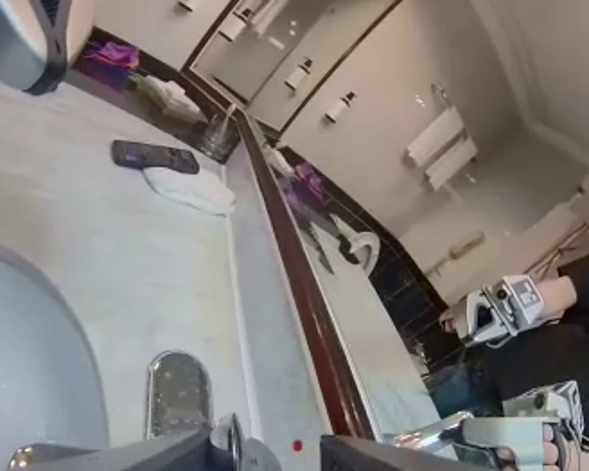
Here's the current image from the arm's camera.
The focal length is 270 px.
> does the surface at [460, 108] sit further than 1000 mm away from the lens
yes
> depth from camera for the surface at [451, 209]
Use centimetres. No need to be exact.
The camera is 170 cm from the surface at [451, 209].
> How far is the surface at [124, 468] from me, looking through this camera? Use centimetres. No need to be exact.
Estimated at 5 cm.
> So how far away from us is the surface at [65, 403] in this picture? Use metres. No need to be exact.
Estimated at 0.14 m.
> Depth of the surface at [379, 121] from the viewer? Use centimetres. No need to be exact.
The depth is 140 cm.
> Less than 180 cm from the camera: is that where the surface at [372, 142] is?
yes
